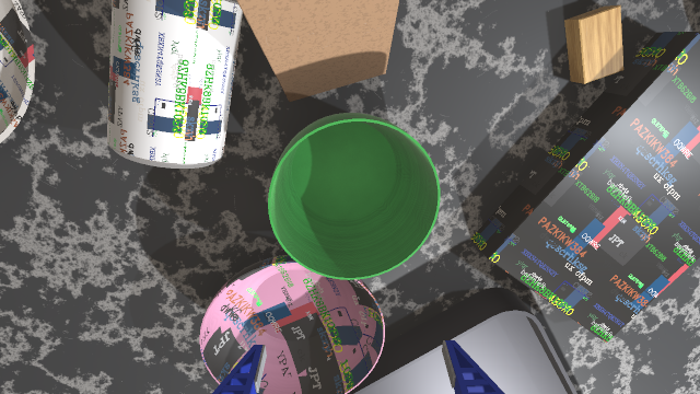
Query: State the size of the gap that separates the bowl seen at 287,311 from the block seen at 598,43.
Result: About 0.237 m.
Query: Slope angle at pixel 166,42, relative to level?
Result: About 5°.
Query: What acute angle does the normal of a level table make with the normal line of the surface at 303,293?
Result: About 0°.
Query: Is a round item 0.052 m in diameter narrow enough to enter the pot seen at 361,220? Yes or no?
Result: Yes.
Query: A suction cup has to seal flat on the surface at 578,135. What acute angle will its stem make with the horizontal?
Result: About 0°.
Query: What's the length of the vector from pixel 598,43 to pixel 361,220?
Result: About 0.231 m.
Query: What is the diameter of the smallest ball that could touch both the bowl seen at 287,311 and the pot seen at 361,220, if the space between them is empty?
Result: About 0.005 m.
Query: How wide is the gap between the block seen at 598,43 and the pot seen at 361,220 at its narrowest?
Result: About 0.149 m.
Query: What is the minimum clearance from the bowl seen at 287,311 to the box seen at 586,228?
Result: About 0.101 m.
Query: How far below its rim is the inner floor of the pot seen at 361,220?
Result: About 0.073 m.
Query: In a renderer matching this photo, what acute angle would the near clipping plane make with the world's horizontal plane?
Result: About 23°.
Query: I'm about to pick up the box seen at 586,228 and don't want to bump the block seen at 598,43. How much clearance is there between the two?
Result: About 0.012 m.
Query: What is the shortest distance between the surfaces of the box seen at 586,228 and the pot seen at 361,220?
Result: About 0.083 m.
